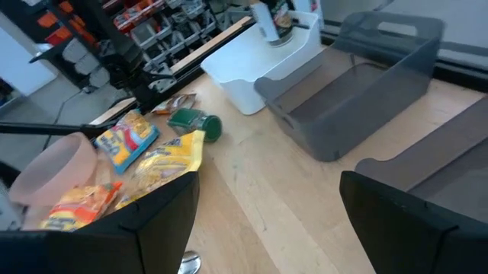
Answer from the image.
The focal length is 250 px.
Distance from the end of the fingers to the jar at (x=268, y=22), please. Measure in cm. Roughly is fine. Looks like 39 cm.
